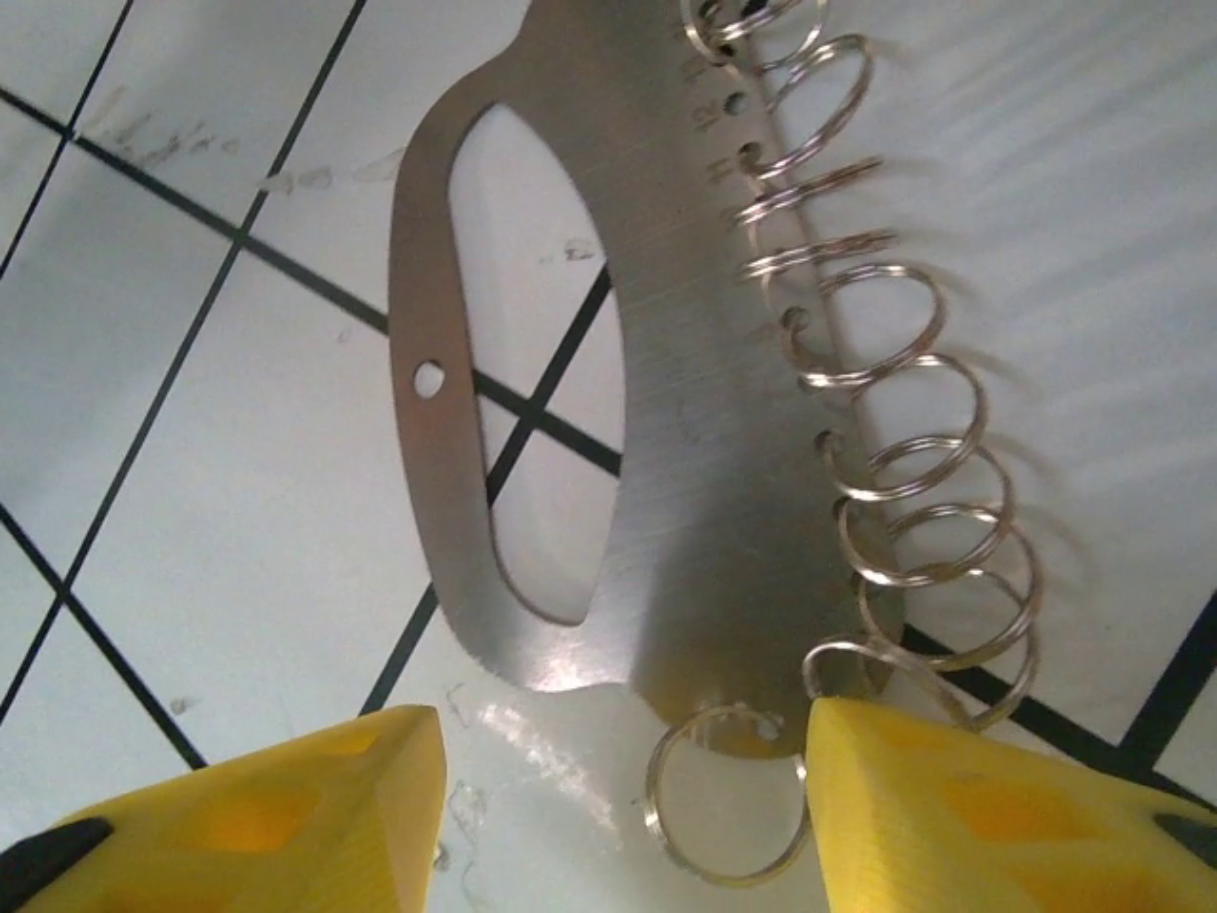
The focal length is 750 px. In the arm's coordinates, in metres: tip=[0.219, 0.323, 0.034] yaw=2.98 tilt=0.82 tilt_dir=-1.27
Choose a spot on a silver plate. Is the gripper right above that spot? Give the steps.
Silver plate: at (725, 571)
Going straight down, the gripper lands at: (688, 725)
Gap right in the image ≈ 0.007 m
Gap up in the image ≈ 0.022 m
Image right, in the arm's axes = (cos(yaw), sin(yaw)) = (cos(2.98), sin(2.98)) = (-0.987, 0.161)
Image up, in the arm's axes = (-sin(yaw), cos(yaw)) = (-0.161, -0.987)
Move = gap right × image right + gap up × image up = 0.007 × (-0.987, 0.161) + 0.022 × (-0.161, -0.987) = (-0.010, -0.021) m
Goal = tip + move = (0.219, 0.323) + (-0.010, -0.021) = (0.209, 0.302) m
Distance to move = √((-0.010)² + (-0.021)²) = 0.023 m
Lined up (within 0.02 m)? 0.023 ≥ 0.02, so no
